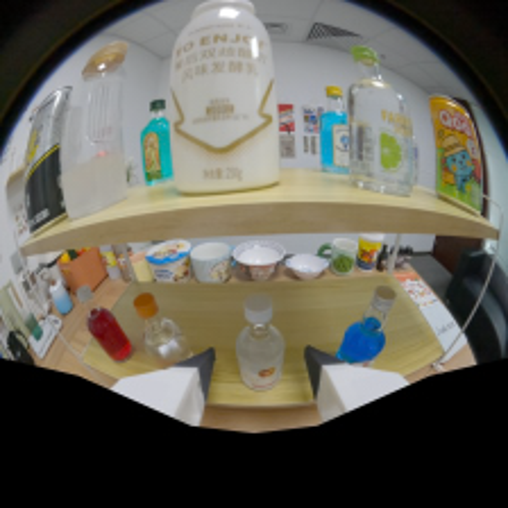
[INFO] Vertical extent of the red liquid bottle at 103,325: 68 mm
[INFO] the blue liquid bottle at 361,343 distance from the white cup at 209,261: 440 mm
